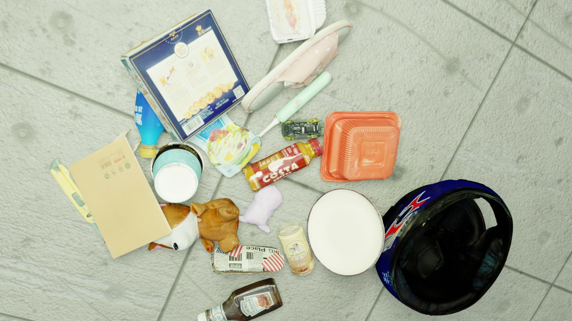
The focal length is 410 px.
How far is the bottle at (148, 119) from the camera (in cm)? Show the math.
Edge pixels: (139, 90), (150, 158)
Physical size ≈ 13.3 cm
Size in the image = √((150 − 139)² + (158 − 90)²) = 69 px
Depth = focal length × physical size / size in the image = 410 × 13.3 / 69 = 79.0 cm
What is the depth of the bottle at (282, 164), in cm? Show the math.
Edge pixels: (247, 180), (320, 144)
Physical size ≈ 17.8 cm
Size in the image = √((320 − 247)² + (180 − 144)²) = 81 px
Depth = focal length × physical size / size in the image = 410 × 17.8 / 81 = 90.1 cm
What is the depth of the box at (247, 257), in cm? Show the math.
Edge pixels: (210, 259), (284, 259)
Physical size ≈ 16.4 cm
Size in the image = 284 − 210 = 74 px
Depth = focal length × physical size / size in the image = 410 × 16.4 / 74 = 90.9 cm
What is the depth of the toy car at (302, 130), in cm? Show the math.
Edge pixels: (281, 130), (323, 127)
Physical size ≈ 9.1 cm
Size in the image = √((323 − 281)² + (130 − 127)²) = 42 px
Depth = focal length × physical size / size in the image = 410 × 9.1 / 42 = 88.8 cm
